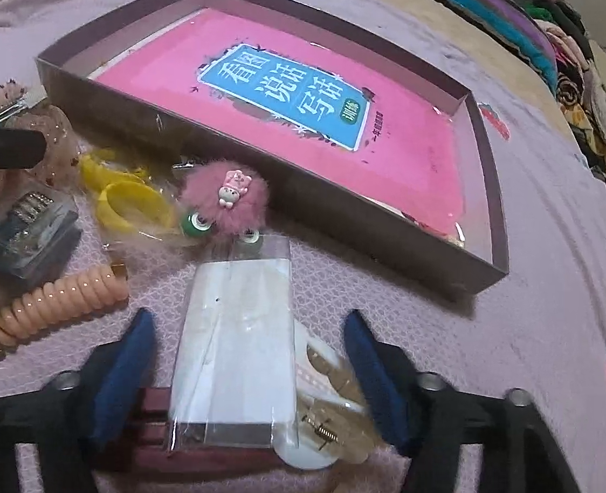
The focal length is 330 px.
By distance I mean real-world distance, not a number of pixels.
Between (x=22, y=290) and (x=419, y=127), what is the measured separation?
30.6cm

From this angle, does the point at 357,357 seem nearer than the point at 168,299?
Yes

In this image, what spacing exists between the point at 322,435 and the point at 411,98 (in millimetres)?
302

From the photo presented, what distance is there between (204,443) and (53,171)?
138mm

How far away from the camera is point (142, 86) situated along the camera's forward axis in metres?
0.188

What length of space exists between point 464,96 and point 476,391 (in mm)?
277

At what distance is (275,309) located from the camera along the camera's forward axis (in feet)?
0.381

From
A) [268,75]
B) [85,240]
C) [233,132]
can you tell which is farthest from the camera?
[268,75]

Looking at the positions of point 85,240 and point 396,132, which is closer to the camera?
point 85,240

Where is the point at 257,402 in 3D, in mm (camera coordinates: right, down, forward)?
(-12, 46, 89)

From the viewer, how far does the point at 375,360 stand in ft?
0.299

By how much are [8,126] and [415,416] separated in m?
0.203

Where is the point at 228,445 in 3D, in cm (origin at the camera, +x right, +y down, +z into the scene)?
(-1.9, 5.8, 8.2)

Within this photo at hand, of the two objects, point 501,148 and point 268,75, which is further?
point 501,148

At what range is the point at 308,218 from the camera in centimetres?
16.7

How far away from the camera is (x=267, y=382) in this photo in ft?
0.309

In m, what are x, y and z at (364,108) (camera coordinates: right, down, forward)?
(0.052, -0.108, 0.246)

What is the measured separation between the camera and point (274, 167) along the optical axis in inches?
5.68

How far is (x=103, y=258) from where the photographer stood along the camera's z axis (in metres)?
0.129

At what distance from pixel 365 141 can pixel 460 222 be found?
3.55 inches

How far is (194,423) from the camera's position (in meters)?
0.085

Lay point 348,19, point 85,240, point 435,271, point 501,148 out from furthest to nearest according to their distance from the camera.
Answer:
point 348,19 → point 501,148 → point 435,271 → point 85,240

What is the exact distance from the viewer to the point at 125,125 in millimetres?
147
